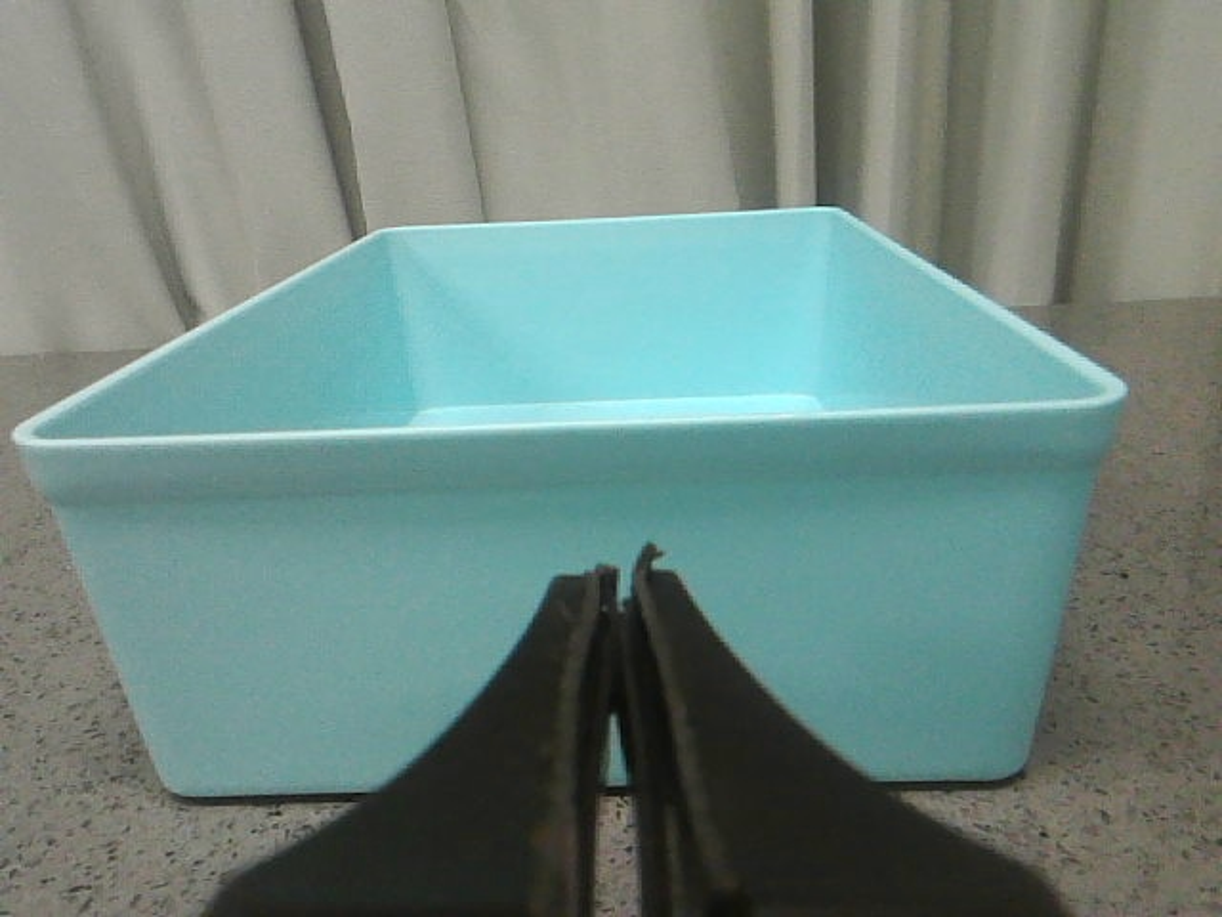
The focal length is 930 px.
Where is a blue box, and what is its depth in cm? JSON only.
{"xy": [325, 501], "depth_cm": 20.0}
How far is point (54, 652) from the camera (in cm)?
31.0
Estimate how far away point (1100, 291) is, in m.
0.704
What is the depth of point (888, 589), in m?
0.206
